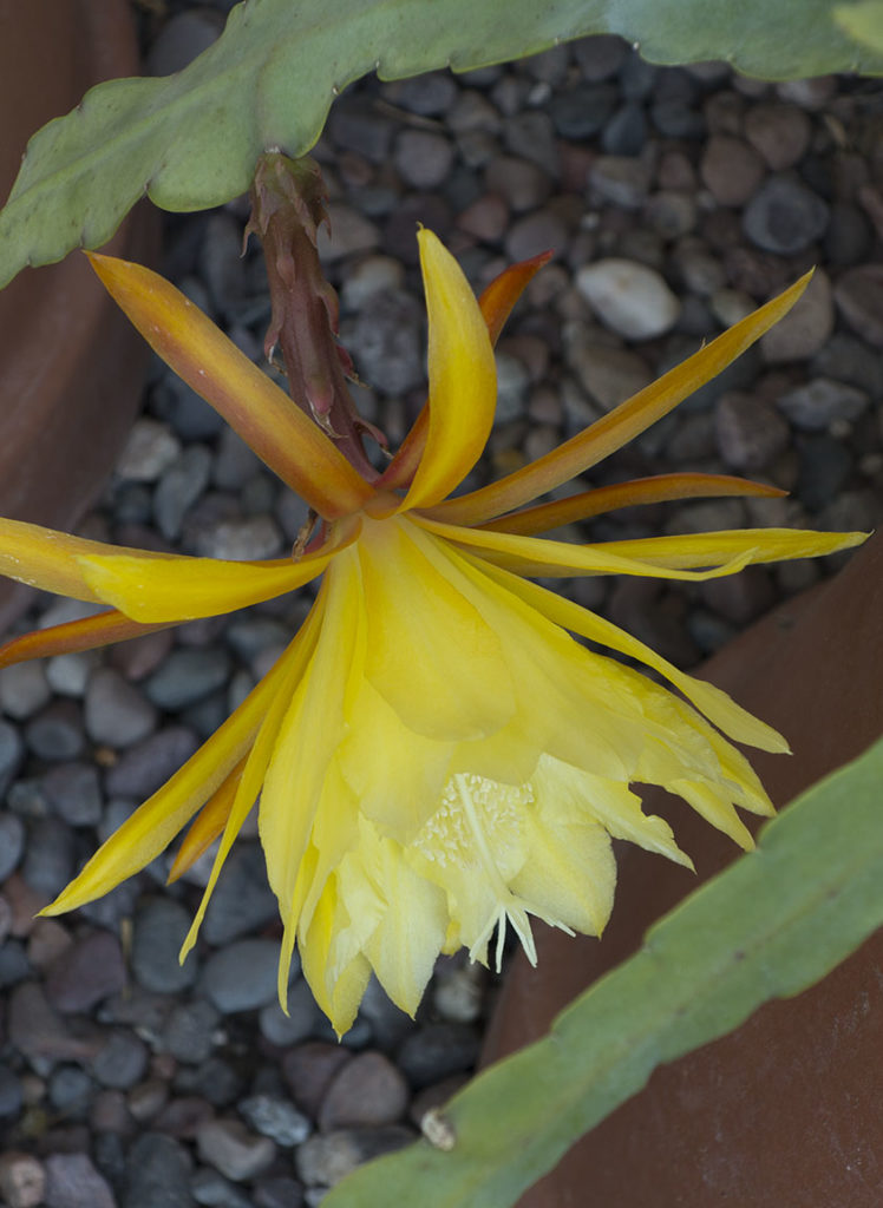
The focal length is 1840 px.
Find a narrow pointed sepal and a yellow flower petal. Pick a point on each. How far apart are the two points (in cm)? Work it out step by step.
Narrow pointed sepal: at (235, 388), depth ≈ 34.6 cm
Yellow flower petal: at (312, 736), depth ≈ 33.6 cm
Difference in the image plane ≈ 6.6 cm
Depth difference = 34.6 - 33.6 = 1.0 cm
Distance = √(difference in the image plane² + depth difference²) = √(6.6² + 1.0²) = 6.7 cm
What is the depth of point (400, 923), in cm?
38.0
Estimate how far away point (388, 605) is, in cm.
34.3
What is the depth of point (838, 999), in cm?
37.3
